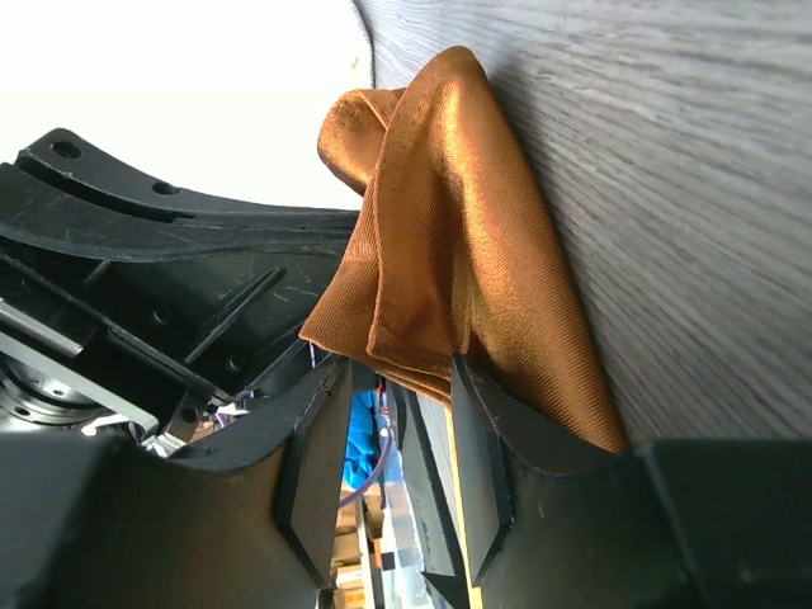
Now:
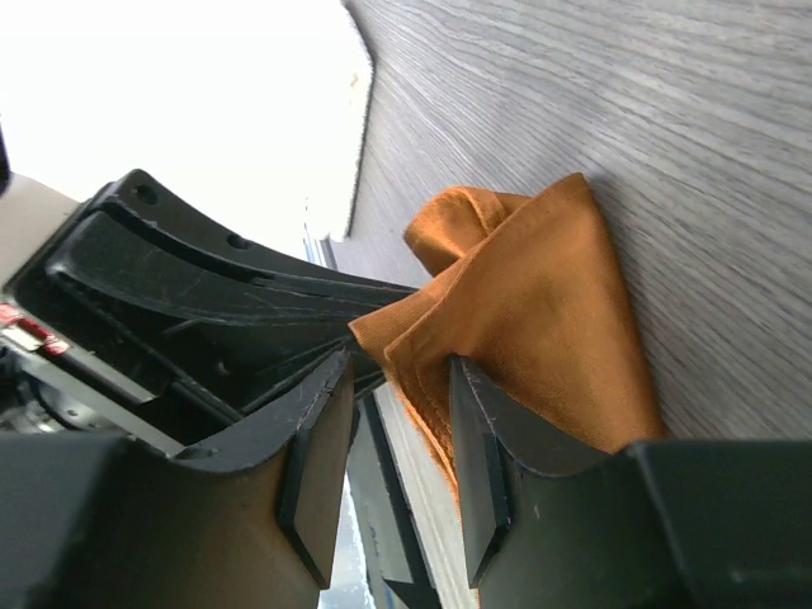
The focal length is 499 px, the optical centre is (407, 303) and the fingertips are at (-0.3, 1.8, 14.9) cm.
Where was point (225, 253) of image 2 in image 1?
[146, 198]
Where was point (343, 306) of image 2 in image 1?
[260, 233]
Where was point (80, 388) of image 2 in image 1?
[13, 345]
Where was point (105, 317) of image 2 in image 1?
[13, 263]
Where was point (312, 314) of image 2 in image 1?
[226, 243]
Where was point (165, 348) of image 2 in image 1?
[90, 297]
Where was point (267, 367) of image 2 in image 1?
[209, 317]
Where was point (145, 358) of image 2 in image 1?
[66, 306]
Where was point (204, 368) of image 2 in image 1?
[137, 318]
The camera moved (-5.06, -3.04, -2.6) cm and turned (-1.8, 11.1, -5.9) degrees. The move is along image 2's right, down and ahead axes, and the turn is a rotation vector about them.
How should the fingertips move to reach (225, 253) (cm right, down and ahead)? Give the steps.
Same point in image 1: (146, 198)
Lens distortion: small
Corrected for the turn = (146, 198) rotated by (1.8, -11.1, 5.9) degrees = (20, 131)
Disparity in x = 20 - 225 = -205 px
Pixels from centre = 20 - 407 = -387 px
Depth = (focal length * move right - pixels from centre * move ahead) / disparity = (499 * (-5.06) - (-387) * (-2.6)) / (-205) = (-2524.94 - 1006.2) / (-205) = -3531.14 / (-205) = 17.2 cm
Right of the camera = (x - centre x) * depth / focal length = (225 - 407) * 17.2 / 499 = -6.3 cm
Down from the camera = (y - centre y) * depth / focal length = (253 - 303) * 17.2 / 499 = -1.7 cm
Offset = (right, down, depth) - fingertips = (-6.3, -1.7, 17.2) - (-0.3, 1.8, 14.9) = (-6.0, -3.5, 2.3) cm
If I closed now, would that point be between the fingertips? no
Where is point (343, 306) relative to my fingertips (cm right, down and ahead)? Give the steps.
Same point in image 1: (260, 233)
Lens distortion: small
Corrected for the turn = (260, 233) rotated by (1.8, -11.1, 5.9) degrees = (156, 189)
Disparity in x = 156 - 343 = -187 px
Pixels from centre = 156 - 407 = -251 px
Depth = (focal length * move right - pixels from centre * move ahead) / disparity = (499 * (-5.06) - (-251) * (-2.6)) / (-187) = (-2524.94 - 652.6) / (-187) = -3177.54 / (-187) = 17.0 cm
Right of the camera = (x - centre x) * depth / focal length = (343 - 407) * 17.0 / 499 = -2.2 cm
Down from the camera = (y - centre y) * depth / focal length = (306 - 303) * 17.0 / 499 = 0.1 cm
Offset = (right, down, depth) - fingertips = (-2.2, 0.1, 17.0) - (-0.3, 1.8, 14.9) = (-1.9, -1.7, 2.1) cm
If I closed now, would that point be between the fingertips? no
